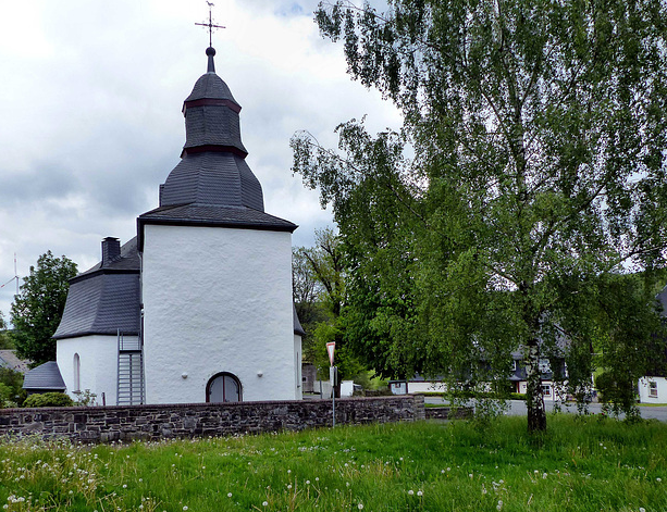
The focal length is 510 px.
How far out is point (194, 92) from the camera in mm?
23402

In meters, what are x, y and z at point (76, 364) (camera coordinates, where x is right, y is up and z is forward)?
(-12.11, -5.13, 24.11)

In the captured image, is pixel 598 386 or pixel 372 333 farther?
pixel 372 333

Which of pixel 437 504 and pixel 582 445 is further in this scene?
pixel 582 445

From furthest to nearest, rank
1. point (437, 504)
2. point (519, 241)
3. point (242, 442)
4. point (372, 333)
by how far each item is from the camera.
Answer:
point (372, 333), point (242, 442), point (519, 241), point (437, 504)

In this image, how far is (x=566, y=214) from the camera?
9.00 m

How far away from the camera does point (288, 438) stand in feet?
38.6

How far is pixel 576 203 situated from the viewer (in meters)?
10.1

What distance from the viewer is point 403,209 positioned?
11.5 meters

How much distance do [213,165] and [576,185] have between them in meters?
15.5

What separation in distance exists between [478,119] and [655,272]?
4.74m

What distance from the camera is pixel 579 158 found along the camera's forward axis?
9.57 metres

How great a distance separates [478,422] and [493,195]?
4.44 meters

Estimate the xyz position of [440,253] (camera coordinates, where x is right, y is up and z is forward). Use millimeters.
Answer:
(2047, 43, 9775)

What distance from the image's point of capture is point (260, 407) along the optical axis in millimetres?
13709

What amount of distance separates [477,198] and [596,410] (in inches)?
709

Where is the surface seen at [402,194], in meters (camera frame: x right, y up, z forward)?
(1.59, 1.44, 11.80)

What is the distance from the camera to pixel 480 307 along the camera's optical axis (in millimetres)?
9444

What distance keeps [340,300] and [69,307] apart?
1473 cm

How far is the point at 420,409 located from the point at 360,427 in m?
3.31

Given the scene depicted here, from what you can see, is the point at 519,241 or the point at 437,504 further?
the point at 519,241

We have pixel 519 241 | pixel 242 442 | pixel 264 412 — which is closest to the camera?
pixel 519 241

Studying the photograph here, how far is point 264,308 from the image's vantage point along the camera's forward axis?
19180 mm
